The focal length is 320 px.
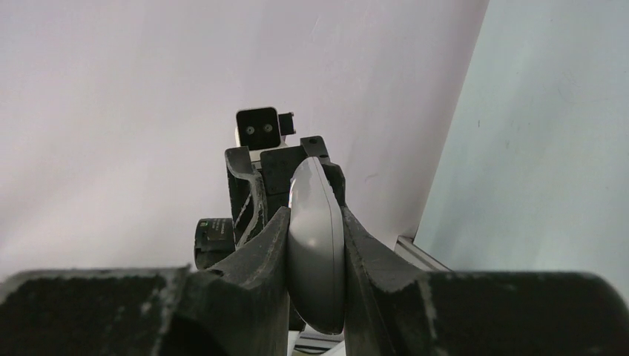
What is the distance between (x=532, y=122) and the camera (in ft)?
1.601

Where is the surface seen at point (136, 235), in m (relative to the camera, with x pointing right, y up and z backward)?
(-0.368, -0.114, -0.646)

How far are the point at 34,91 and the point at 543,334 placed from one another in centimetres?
77.8

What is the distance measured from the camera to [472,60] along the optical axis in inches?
26.30

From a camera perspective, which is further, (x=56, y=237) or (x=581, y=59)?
(x=56, y=237)

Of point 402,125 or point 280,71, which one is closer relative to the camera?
point 280,71

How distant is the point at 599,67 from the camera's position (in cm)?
41.0

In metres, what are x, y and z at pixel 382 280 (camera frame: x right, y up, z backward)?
(0.014, -0.022, -0.069)

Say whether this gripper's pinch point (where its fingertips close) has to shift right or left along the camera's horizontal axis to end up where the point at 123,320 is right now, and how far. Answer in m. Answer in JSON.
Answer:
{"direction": "left", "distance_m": 0.018}

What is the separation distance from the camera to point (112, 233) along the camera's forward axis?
2.086 feet

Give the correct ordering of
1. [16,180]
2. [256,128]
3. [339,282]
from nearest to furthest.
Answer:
[339,282] < [256,128] < [16,180]

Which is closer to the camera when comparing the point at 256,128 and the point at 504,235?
the point at 256,128

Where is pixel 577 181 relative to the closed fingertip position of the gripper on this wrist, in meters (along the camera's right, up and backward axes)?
(0.332, 0.015, -0.253)

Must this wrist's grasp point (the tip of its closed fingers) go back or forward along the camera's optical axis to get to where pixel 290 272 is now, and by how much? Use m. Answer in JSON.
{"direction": "back", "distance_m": 0.046}

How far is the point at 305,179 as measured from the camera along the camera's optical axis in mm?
143

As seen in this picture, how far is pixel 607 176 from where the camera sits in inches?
14.63

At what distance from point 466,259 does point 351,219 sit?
0.504 metres

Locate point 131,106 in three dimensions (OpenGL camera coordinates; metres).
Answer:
(-0.357, 0.140, -0.608)

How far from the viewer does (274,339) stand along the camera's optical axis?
8.3 cm

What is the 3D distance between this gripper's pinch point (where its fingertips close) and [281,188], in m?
0.131

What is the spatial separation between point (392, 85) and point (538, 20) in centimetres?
28.2

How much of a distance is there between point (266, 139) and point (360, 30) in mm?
478

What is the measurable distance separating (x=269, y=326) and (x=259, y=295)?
1.8cm

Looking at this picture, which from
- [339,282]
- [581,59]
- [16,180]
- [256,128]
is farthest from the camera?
[16,180]

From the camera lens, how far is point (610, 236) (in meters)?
0.354

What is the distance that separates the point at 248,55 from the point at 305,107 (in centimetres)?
15.4

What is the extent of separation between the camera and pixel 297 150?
0.296m
